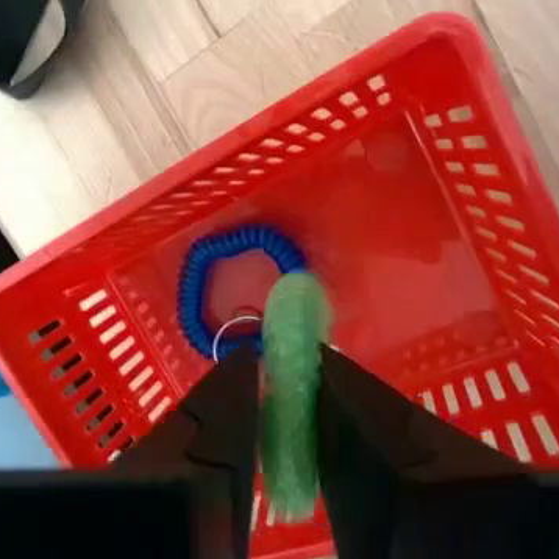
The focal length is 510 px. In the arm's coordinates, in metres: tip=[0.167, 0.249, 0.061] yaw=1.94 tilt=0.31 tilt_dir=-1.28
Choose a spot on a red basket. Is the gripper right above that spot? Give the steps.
Red basket: at (473, 295)
Where the gripper would land: (285, 363)
Error right in the picture ≈ 0.046 m
Error up in the picture ≈ -0.006 m (measured parallel to the ground, though from here the point appears above the landing spot)
Picture right, in the arm's axes = (cos(yaw), sin(yaw)) = (cos(1.94), sin(1.94)) = (-0.361, 0.933)
Picture up, in the arm's axes = (-sin(yaw), cos(yaw)) = (-0.933, -0.361)
Move = error right × picture right + error up × picture up = 0.046 × (-0.361, 0.933) + (-0.006) × (-0.933, -0.361) = (-0.011, 0.045) m
Target = tip + move = (0.167, 0.249) + (-0.011, 0.045) = (0.156, 0.294) m
Length of the move = √((-0.011)² + 0.045²) = 0.046 m
Lined up (within 0.02 m)? 0.046 ≥ 0.02, so no
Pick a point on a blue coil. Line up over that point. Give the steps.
Blue coil: at (227, 286)
Where the gripper would land: (285, 363)
Error right in the picture ≈ -0.036 m
Error up in the picture ≈ -0.011 m (measured parallel to the ground, though from here the point appears above the landing spot)
Picture right, in the arm's axes = (cos(yaw), sin(yaw)) = (cos(1.94), sin(1.94)) = (-0.361, 0.933)
Picture up, in the arm's axes = (-sin(yaw), cos(yaw)) = (-0.933, -0.361)
Move = error right × picture right + error up × picture up = -0.036 × (-0.361, 0.933) + (-0.011) × (-0.933, -0.361) = (0.023, -0.030) m
Target = tip + move = (0.167, 0.249) + (0.023, -0.030) = (0.190, 0.219) m
Length of the move = √(0.023² + (-0.030)²) = 0.038 m
Lined up to begin with (within 0.02 m)? 0.038 ≥ 0.02, so no
